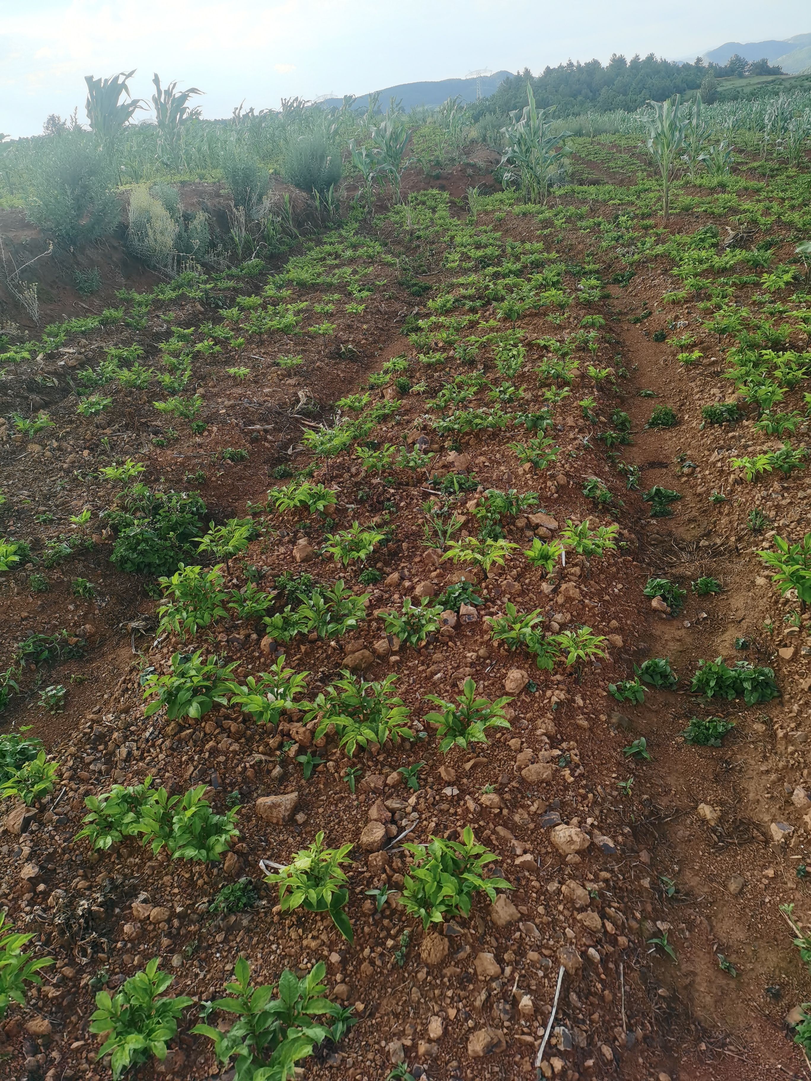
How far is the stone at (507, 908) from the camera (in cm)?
255.3
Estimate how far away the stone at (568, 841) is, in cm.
282.2
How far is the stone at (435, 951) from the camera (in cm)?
245.9
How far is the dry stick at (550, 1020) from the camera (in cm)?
219.3
